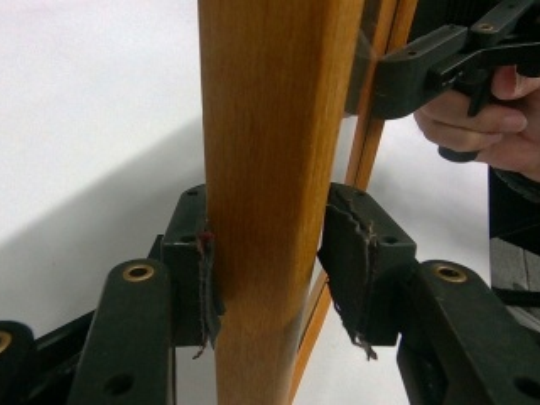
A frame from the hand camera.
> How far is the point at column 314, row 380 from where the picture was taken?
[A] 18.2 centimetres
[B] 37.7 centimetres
A
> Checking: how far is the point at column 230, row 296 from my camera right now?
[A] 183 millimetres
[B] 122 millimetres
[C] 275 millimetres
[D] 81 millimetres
D
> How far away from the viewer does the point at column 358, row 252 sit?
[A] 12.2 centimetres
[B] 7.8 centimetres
B
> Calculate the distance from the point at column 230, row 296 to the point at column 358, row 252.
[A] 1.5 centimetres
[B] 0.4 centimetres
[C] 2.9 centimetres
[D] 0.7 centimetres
C
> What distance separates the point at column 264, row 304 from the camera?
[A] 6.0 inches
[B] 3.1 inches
B
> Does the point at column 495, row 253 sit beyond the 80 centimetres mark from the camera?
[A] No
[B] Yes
B
